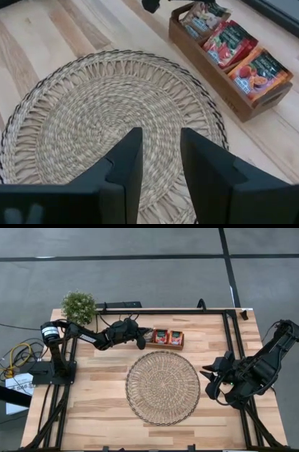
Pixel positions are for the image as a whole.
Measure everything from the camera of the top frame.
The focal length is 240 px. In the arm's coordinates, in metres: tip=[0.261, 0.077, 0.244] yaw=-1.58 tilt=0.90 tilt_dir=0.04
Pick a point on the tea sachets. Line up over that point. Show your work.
Tea sachets: at (236, 50)
Where the gripper would land: (158, 202)
Offset right in the image ≈ 0.139 m
Offset up in the image ≈ 0.227 m
Image right, in the arm's axes = (cos(yaw), sin(yaw)) = (cos(-1.58), sin(-1.58)) = (-0.009, -1.000)
Image up, in the arm's axes = (-sin(yaw), cos(yaw)) = (1.000, -0.009)
Move = offset right · image right + offset up · image up = 0.139 · (-0.009, -1.000) + 0.227 · (1.000, -0.009) = (0.226, -0.141) m
Target = tip + move = (0.261, 0.077) + (0.226, -0.141) = (0.487, -0.064) m
Distance to move = √(0.226² + (-0.141)²) = 0.266 m
Lined up already (within 0.02 m)? 0.266 ≥ 0.02, so no
